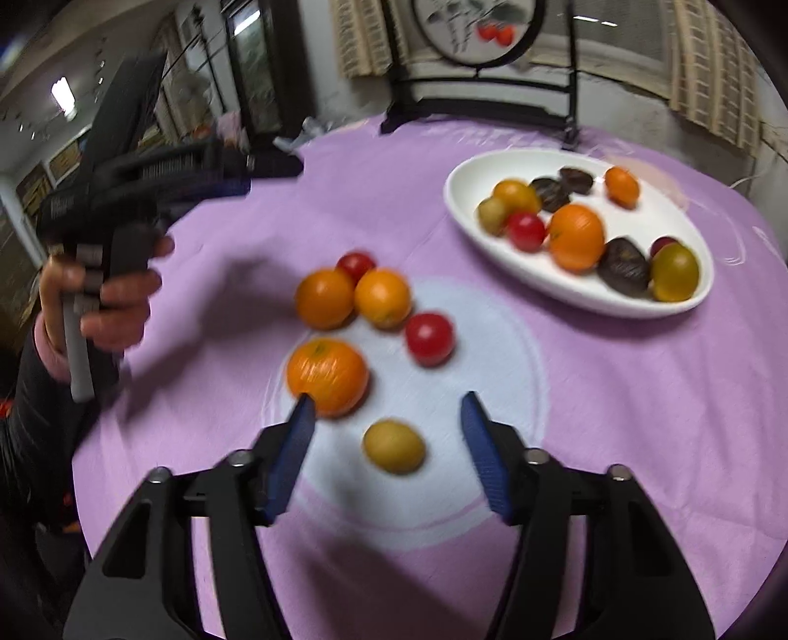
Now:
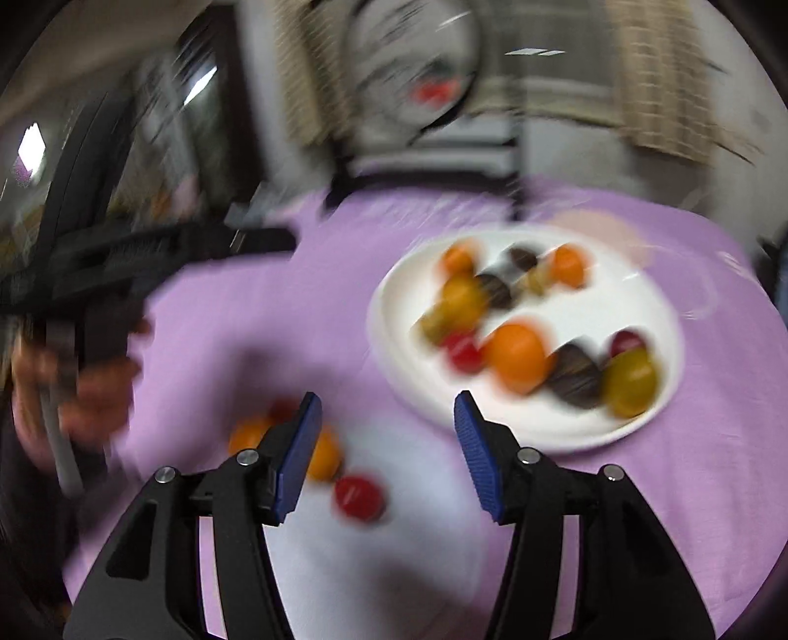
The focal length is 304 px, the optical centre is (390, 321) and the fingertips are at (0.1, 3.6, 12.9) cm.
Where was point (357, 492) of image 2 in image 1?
[431, 329]
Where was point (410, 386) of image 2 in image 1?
[483, 243]
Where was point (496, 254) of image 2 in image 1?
[554, 169]
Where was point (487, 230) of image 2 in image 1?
[547, 150]
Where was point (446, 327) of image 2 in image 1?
[508, 213]
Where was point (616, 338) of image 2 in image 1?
[661, 240]
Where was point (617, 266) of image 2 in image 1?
[662, 199]
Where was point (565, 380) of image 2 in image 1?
[616, 265]
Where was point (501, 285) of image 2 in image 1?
[558, 189]
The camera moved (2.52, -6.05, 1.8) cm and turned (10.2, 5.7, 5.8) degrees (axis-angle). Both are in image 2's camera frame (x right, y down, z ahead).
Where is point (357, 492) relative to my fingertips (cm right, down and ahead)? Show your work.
Same point in image 1: (431, 329)
Lens distortion: too large to triangulate
Depth by eye ≈ 14.0 cm
Right of the camera ≈ -1.7 cm
Down from the camera ≈ 8.9 cm
From the fingertips = (right, down, depth) − fingertips = (-1.7, 8.9, 14.0) − (0.1, 3.6, 12.9) = (-1.8, 5.3, 1.1) cm
Between the fingers? no
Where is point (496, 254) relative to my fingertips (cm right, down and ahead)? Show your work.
Same point in image 1: (554, 169)
Lens distortion: too large to triangulate
Depth by eye ≈ 30.5 cm
Right of the camera ≈ 11.3 cm
Down from the camera ≈ -7.2 cm
From the fingertips = (right, down, depth) − fingertips = (11.3, -7.2, 30.5) − (0.1, 3.6, 12.9) = (11.2, -10.8, 17.6) cm
Between the fingers? no
